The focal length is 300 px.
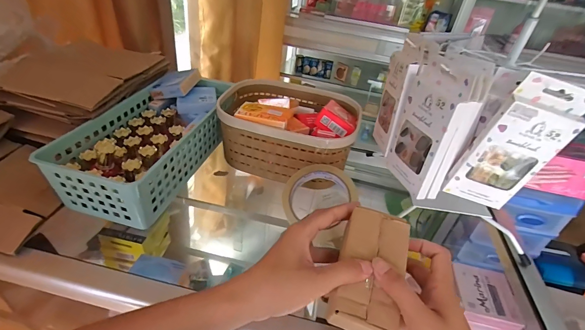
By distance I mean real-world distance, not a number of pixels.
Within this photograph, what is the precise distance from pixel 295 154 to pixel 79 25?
57.7 cm

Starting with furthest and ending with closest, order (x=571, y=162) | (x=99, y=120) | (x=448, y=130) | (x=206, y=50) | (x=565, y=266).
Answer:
(x=206, y=50) → (x=565, y=266) → (x=571, y=162) → (x=99, y=120) → (x=448, y=130)

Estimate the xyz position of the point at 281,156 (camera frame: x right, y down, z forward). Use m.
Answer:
(-0.017, -0.013, 0.437)

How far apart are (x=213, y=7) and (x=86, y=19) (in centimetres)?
42.6

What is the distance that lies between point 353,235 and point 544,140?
203mm

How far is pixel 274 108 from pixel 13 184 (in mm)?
348

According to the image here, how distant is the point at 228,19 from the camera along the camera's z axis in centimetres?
101.4

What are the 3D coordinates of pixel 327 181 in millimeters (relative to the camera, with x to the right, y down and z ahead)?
(53, 25, 457)

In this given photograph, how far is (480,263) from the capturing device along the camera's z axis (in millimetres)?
597

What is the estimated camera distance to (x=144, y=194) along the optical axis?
342 millimetres

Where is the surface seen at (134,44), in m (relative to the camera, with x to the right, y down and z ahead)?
(-0.357, -0.272, 0.679)

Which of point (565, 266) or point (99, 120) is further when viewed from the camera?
point (565, 266)

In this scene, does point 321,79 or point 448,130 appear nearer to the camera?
point 448,130

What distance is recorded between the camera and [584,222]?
1.694 m

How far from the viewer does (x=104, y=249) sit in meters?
0.538

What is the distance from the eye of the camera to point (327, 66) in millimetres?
1739

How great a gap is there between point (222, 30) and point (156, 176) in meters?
0.815

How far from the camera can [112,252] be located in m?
0.542

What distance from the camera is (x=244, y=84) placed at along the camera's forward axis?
501 millimetres

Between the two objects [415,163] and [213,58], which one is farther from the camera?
[213,58]

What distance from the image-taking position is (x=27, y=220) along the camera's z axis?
1.138ft

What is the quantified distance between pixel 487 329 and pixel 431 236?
0.905 ft

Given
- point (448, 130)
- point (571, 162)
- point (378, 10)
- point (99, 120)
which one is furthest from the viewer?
point (378, 10)
